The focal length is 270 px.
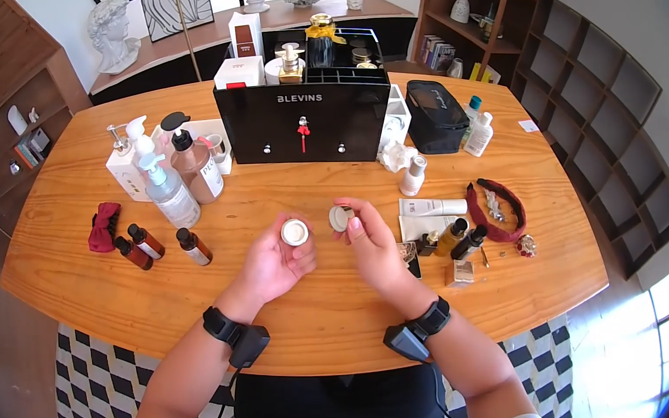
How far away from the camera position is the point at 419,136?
0.578 meters

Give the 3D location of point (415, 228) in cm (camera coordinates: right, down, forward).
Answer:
(14.4, 3.6, 46.7)

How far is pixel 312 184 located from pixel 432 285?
0.977ft

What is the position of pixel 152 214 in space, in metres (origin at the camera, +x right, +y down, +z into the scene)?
(-0.383, 0.019, 0.476)

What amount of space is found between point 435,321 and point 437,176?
0.332 metres

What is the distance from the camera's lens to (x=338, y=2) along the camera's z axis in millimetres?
1832

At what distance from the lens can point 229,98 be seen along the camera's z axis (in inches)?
24.19

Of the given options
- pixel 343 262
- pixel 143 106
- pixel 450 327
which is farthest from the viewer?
pixel 143 106

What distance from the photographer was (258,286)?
0.342 meters

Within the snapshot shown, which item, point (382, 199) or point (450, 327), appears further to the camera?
point (382, 199)

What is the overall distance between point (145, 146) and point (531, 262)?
2.551ft

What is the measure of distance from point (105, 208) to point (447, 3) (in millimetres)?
2637

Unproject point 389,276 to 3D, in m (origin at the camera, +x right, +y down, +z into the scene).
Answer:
(0.068, 0.084, 0.324)

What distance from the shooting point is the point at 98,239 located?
388mm

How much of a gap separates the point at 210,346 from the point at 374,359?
238mm

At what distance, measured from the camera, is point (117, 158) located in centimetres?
39.1

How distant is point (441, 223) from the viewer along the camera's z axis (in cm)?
45.9

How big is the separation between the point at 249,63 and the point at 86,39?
1.718 m

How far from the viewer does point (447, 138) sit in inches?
21.63

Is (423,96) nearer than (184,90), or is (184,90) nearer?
(423,96)

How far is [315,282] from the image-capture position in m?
0.430

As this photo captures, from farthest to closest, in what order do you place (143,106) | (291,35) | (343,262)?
(143,106)
(291,35)
(343,262)

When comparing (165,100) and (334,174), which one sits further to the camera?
(165,100)
